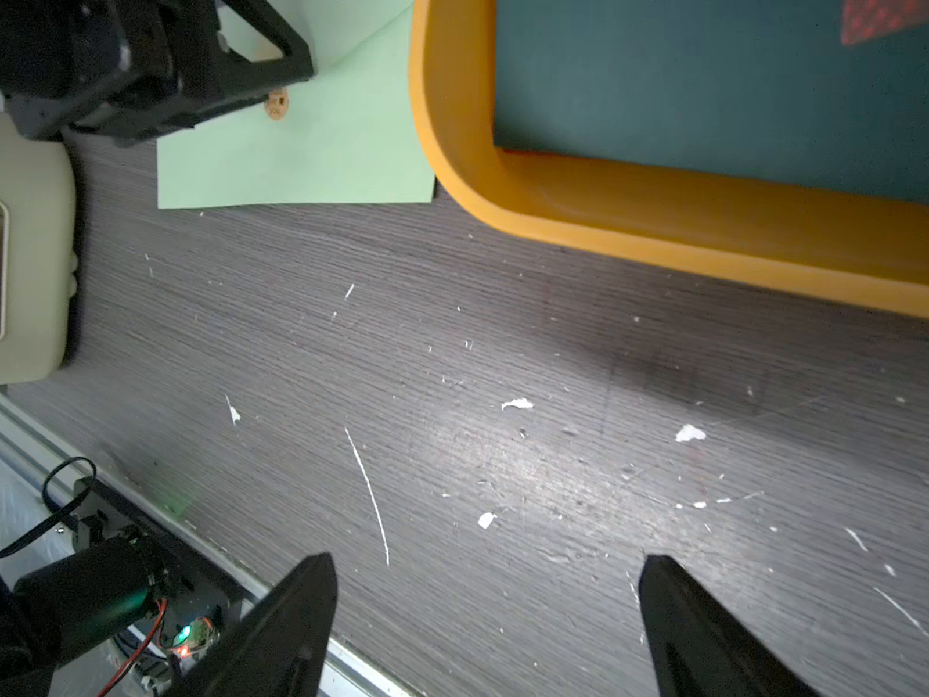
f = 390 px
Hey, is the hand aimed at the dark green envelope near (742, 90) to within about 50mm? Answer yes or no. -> no
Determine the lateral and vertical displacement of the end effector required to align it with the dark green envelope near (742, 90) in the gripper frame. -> Shift 2.8in right and 4.0in up.
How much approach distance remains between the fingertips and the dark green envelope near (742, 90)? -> Something like 2.9in.
